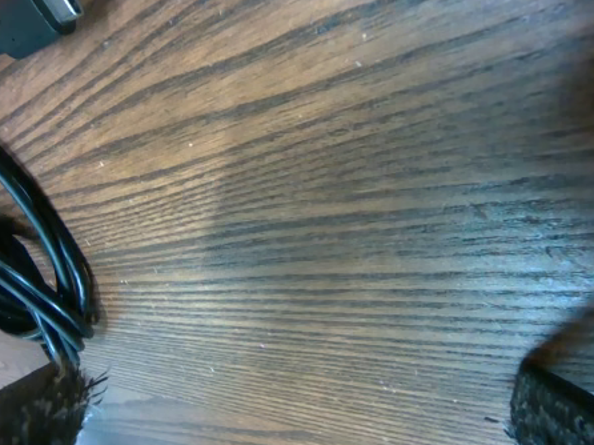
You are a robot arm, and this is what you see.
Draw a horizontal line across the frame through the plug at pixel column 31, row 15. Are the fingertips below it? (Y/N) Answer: Y.
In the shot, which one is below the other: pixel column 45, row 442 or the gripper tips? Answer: Pixel column 45, row 442.
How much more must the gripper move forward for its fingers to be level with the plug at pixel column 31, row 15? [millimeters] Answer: Roughly 38 millimeters.
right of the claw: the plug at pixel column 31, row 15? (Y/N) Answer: N.
